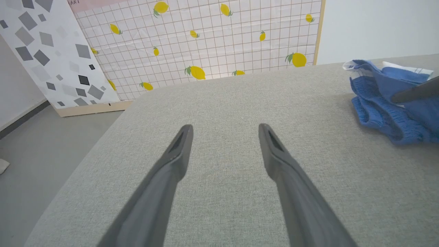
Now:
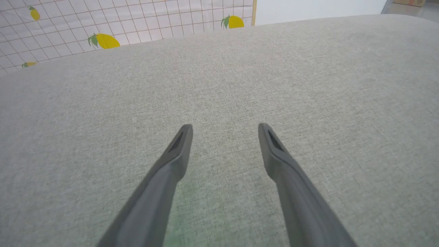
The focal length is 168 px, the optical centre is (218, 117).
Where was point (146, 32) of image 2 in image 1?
[225, 66]
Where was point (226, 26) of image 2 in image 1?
[290, 61]
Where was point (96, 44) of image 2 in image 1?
[189, 73]
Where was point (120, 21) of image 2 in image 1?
[208, 58]
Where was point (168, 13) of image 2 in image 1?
[243, 52]
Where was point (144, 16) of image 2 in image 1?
[225, 54]
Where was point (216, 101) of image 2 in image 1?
[287, 112]
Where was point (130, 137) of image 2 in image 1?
[241, 125]
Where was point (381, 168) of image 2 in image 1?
[387, 155]
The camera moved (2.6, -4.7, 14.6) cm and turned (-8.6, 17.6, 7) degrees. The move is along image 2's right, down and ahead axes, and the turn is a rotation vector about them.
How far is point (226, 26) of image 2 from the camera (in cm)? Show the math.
Same point in image 1: (290, 61)
Lens distortion: small
With the camera's turn undone = (290, 61) rotated by (8.6, -17.6, -7) degrees = (229, 31)
Shift in y = 31 - 26 = 5 px, too small to triangulate
Depth: about 81.2 cm
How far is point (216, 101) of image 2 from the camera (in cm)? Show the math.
Same point in image 1: (287, 112)
Lens distortion: small
With the camera's turn undone = (287, 112) rotated by (8.6, -17.6, -7) degrees = (230, 83)
Shift in y = 83 - 101 = -18 px
Pixels from centre = 83 - 117 = -34 px
Depth = (focal length * move down - pixels from centre * move ahead) / shift = (168 * (-4.7) - (-34) * 14.6) / (-18) = (-789.6 - (-496.4)) / (-18) = -293.2 / (-18) = 16.3 cm
